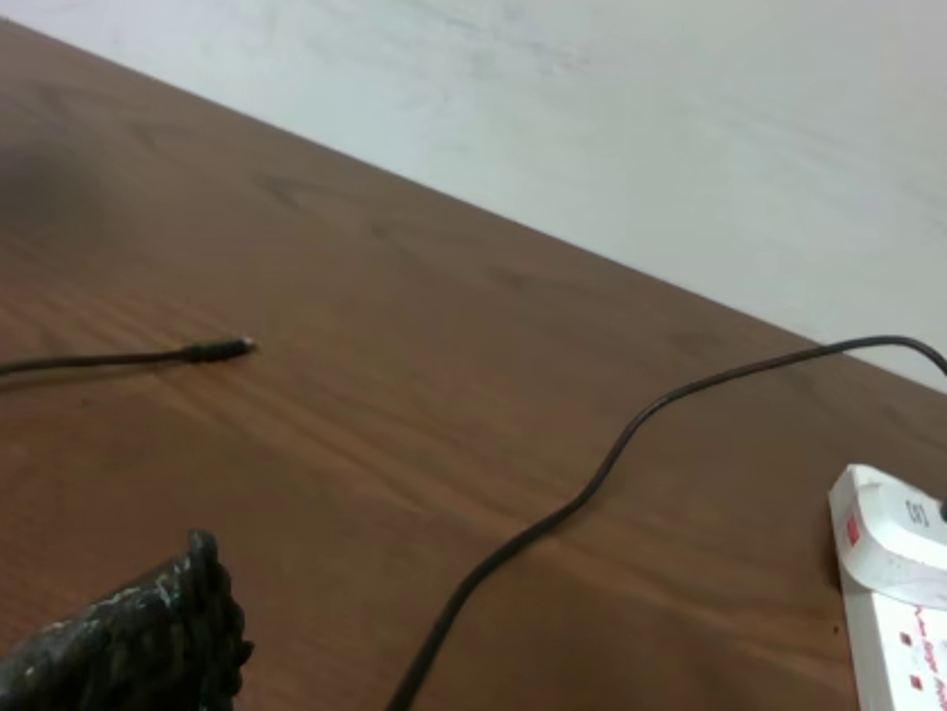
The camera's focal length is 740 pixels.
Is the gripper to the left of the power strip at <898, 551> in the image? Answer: yes
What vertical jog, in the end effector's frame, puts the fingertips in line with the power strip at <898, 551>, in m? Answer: 0.148 down
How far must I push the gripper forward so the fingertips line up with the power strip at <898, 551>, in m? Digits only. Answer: 0.183
